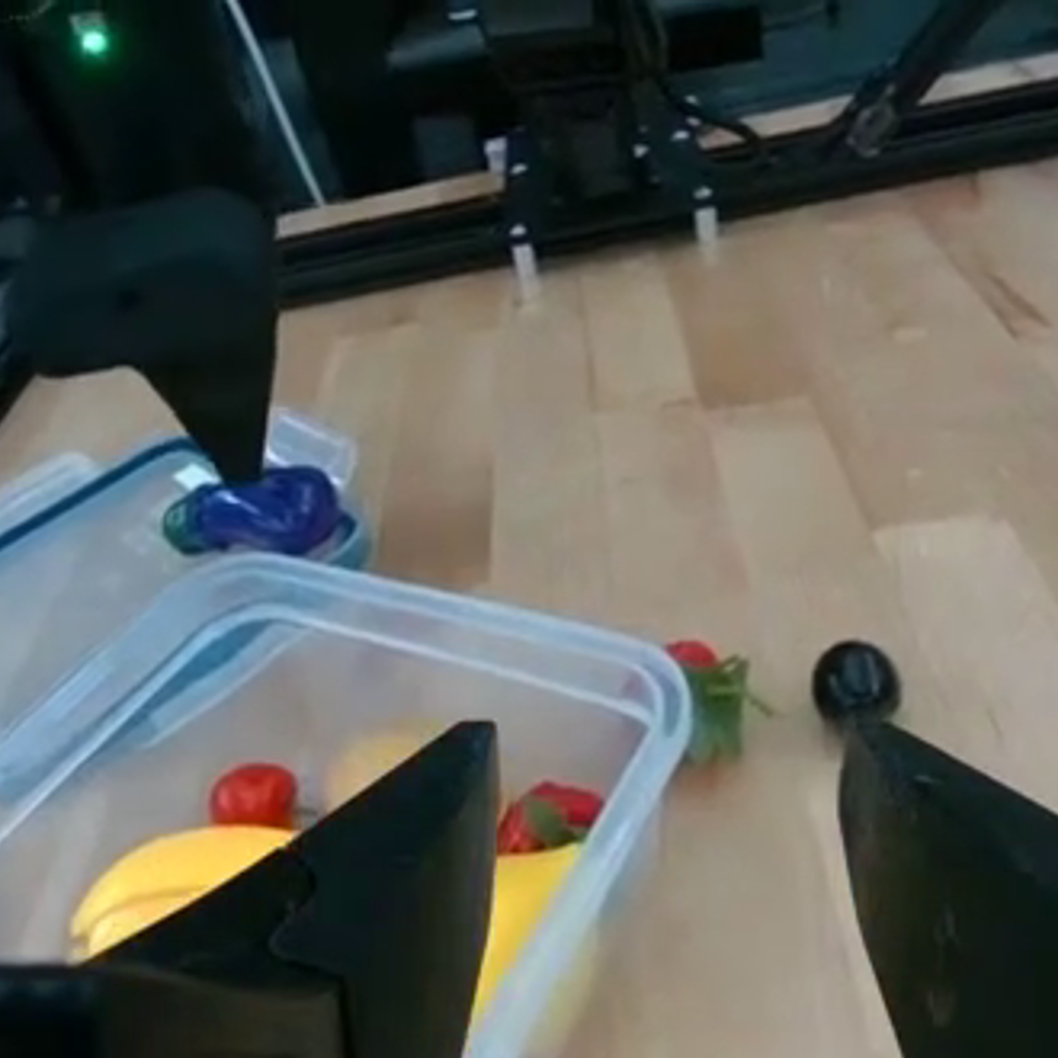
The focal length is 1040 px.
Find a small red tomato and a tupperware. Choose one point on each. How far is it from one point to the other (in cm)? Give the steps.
Small red tomato: at (258, 787), depth ~ 30.6 cm
Tupperware: at (286, 658), depth ~ 36.6 cm
Offset in the image plane ~ 3.5 cm
Depth offset = 36.6 - 30.6 = 6.0 cm
Total distance = sqrt(offset in the image plane**2 + depth offset**2) = sqrt(3.5**2 + 6.0**2) = 6.9 cm
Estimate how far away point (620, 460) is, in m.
0.439
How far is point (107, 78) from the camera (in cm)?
27.5
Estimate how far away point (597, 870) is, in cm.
20.8
